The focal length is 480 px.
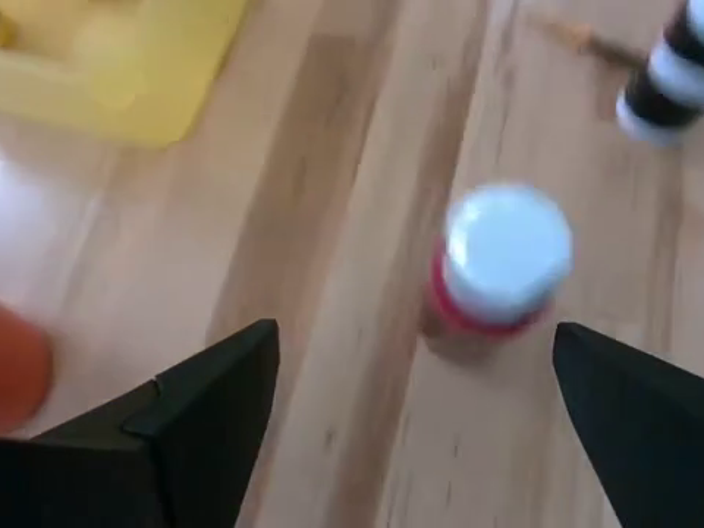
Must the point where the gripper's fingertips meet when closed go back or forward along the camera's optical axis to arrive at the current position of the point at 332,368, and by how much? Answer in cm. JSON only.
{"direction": "forward", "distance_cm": 8.7}

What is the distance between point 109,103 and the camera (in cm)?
18.7

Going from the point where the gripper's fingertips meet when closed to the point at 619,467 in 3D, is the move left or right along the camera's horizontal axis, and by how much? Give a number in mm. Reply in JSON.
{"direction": "right", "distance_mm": 31}

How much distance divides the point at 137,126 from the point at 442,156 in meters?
0.135

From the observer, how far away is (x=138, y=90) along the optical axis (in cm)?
19.1

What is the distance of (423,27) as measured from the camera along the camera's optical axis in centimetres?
24.2

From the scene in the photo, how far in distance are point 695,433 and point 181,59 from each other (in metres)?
0.225

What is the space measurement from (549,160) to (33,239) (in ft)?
0.799

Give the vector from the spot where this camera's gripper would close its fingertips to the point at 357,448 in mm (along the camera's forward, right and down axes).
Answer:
(77, -13, 52)

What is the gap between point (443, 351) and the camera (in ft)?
0.634

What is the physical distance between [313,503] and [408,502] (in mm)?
37

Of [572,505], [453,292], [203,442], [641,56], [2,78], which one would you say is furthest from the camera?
[641,56]

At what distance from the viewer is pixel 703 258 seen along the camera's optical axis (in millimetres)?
192

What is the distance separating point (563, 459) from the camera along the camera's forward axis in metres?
0.176

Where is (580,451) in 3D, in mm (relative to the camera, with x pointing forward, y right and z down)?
(176, 87, 72)

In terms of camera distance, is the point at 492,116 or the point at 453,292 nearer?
the point at 453,292

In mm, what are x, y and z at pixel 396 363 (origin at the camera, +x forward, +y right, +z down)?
(194, 18, 40)

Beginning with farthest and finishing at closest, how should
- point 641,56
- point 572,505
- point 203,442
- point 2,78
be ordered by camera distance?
point 641,56
point 2,78
point 572,505
point 203,442

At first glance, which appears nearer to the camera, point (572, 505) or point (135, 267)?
point (572, 505)

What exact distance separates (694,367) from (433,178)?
0.432ft

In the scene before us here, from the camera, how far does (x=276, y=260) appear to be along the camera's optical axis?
0.213m

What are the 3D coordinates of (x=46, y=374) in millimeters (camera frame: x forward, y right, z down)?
(204, -129, 47)

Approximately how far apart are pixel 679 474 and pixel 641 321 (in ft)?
0.465

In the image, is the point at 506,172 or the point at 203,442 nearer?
the point at 203,442

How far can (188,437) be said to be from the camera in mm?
67

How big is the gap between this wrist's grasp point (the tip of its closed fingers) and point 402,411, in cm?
8.8

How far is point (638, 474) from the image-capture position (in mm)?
74
